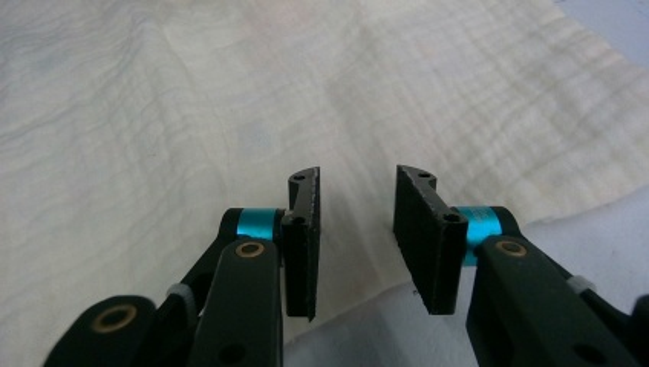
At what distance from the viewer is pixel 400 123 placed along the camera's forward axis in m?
0.13

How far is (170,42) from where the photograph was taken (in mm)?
164

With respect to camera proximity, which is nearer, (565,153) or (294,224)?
(294,224)

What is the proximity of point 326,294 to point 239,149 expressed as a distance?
0.07 metres

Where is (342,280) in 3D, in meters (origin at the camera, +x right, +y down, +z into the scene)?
(0.006, 0.030, 0.104)

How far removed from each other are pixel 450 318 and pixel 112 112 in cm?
15.7

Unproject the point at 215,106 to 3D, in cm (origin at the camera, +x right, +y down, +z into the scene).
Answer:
(-4.6, -3.3, 14.1)

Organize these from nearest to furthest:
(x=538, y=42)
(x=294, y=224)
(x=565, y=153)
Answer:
(x=294, y=224), (x=565, y=153), (x=538, y=42)

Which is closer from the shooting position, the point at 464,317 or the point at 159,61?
the point at 464,317

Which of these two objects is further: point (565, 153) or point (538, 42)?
point (538, 42)

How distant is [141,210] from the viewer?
0.12 m

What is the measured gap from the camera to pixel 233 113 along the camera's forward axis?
0.454 feet

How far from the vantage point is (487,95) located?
129mm

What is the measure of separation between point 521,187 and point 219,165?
108 millimetres

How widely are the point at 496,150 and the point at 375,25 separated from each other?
8.0cm

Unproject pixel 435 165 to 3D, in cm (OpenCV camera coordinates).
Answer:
(3.9, -0.6, 11.8)

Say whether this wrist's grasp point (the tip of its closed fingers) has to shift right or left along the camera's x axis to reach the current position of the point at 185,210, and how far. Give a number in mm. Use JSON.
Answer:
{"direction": "left", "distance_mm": 59}

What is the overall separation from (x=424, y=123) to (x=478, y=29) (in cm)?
5.7

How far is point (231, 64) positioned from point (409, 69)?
0.08 m

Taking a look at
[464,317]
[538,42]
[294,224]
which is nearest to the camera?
[294,224]

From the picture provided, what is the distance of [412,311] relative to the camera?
98 millimetres

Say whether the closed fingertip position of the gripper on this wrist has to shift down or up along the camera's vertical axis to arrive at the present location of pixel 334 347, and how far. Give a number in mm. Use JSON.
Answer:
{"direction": "down", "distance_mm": 41}

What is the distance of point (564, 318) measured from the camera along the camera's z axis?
49 mm

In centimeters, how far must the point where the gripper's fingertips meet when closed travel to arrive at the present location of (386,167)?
2.0

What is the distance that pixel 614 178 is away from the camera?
0.11 m

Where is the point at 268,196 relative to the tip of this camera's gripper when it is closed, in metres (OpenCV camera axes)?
(-0.029, -0.002, 0.007)

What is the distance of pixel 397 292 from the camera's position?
0.329 ft
